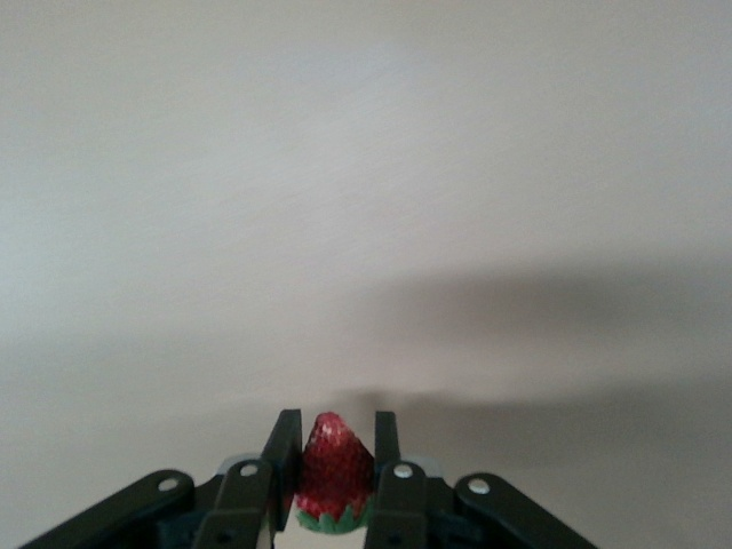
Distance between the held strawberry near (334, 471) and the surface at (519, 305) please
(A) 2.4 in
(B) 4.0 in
B

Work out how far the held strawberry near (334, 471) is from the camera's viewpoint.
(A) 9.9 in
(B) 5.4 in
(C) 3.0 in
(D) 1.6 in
B

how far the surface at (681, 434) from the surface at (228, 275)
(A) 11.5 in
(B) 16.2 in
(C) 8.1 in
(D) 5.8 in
C

